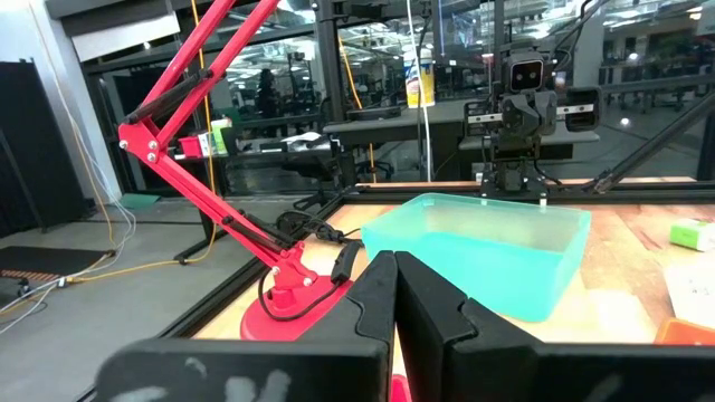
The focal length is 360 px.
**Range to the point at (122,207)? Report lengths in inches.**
162.5

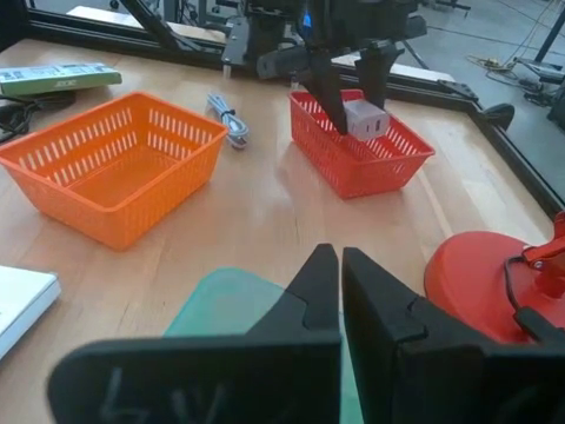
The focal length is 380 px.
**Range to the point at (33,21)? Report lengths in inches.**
22.8

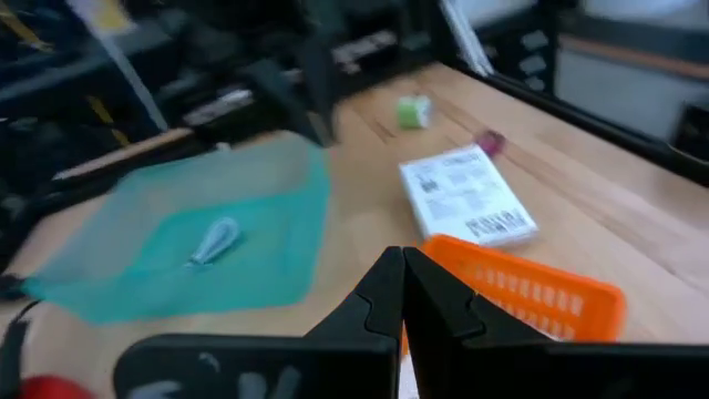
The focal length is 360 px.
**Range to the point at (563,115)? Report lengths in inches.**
16.5

